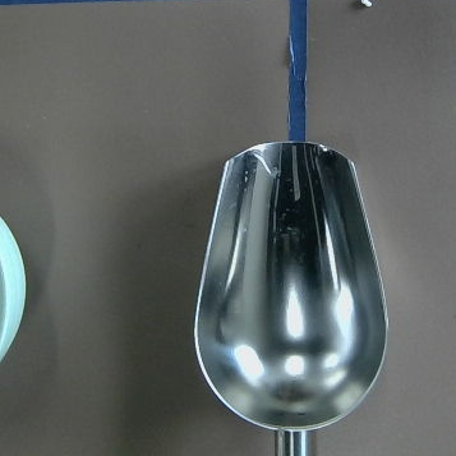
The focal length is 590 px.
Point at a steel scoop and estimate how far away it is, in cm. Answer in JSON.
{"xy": [291, 296], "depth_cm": 31.4}
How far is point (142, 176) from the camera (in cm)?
35.0
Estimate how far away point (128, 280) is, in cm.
35.0
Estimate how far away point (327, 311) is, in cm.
31.1
